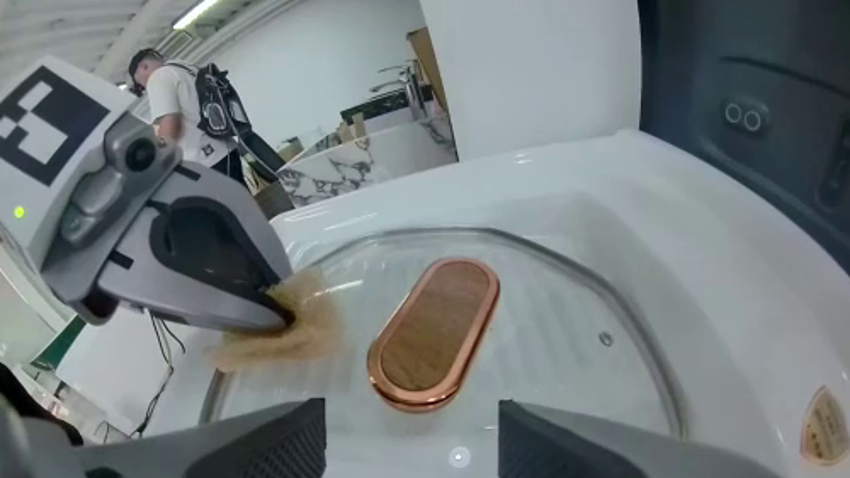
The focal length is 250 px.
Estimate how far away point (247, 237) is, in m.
0.133
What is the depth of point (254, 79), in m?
2.967
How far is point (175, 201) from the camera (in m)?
0.110
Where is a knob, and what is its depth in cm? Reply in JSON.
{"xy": [436, 332], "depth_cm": 9.6}
